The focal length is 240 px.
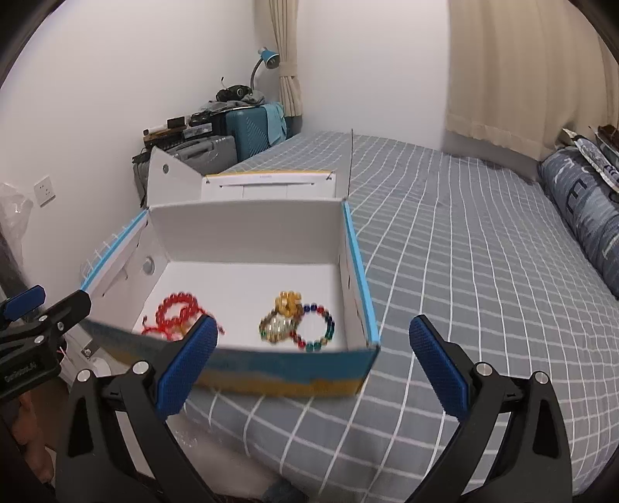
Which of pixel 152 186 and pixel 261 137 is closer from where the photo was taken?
pixel 152 186

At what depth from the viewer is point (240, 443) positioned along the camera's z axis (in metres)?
0.186

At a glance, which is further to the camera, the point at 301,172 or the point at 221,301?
the point at 301,172

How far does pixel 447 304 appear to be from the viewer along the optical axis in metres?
0.325

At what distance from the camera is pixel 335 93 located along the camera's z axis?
113.9cm

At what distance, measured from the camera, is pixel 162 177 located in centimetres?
37.5

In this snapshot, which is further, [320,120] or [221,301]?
[320,120]

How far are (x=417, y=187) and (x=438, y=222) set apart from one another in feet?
0.866

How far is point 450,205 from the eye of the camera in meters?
0.659

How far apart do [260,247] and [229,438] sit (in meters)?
0.288

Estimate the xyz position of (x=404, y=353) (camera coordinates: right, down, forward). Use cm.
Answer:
(11.1, 12.9, 26.7)

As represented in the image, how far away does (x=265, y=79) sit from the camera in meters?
1.189

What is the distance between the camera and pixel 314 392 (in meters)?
0.217

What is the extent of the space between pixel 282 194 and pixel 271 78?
113.1 centimetres

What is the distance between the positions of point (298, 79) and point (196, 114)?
647mm

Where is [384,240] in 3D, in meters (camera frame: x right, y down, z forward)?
(0.141, -0.024, 0.478)

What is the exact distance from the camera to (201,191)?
0.560 meters

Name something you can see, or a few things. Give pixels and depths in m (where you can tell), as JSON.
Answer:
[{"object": "blue patterned pillow", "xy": [584, 209]}, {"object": "yellow bead bracelet", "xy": [288, 301]}, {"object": "red bead bracelet", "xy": [176, 312]}, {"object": "bed", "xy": [464, 252], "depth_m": 0.450}, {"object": "multicoloured bead bracelet", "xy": [317, 329]}, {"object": "pale bead bracelet", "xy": [276, 328]}]
